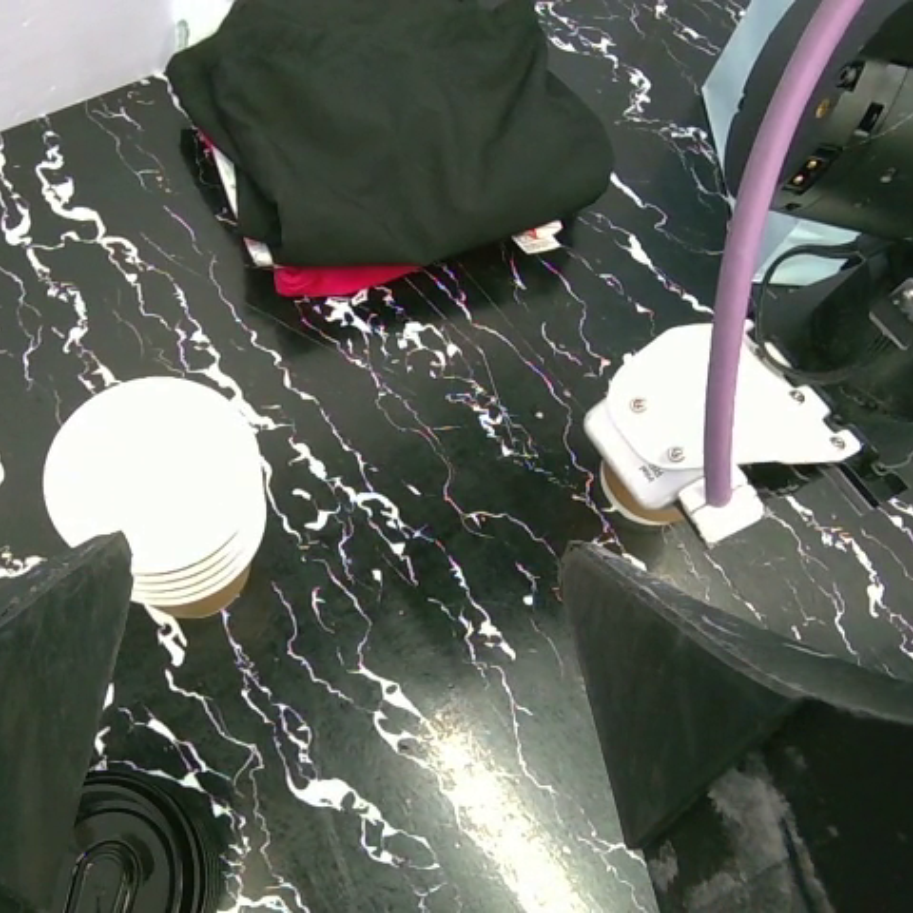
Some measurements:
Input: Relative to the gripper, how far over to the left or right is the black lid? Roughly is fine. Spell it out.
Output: Left: nine centimetres.
